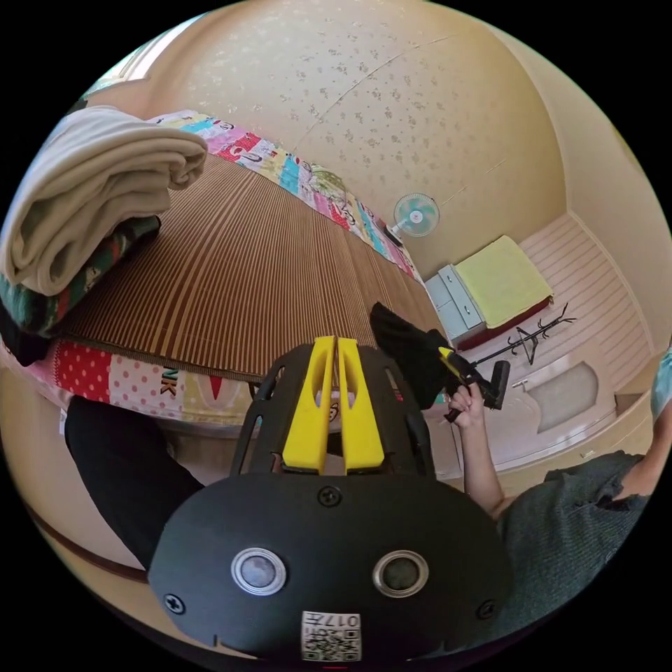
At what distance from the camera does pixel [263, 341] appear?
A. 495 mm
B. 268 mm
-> A
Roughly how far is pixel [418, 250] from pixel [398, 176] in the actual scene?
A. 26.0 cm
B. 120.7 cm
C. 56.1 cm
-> B
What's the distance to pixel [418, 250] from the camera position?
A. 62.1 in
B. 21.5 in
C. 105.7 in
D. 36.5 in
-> C
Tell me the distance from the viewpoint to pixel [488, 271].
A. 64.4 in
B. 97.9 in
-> B
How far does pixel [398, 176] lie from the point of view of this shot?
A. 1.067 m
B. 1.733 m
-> B
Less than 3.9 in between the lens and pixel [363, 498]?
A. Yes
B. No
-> A
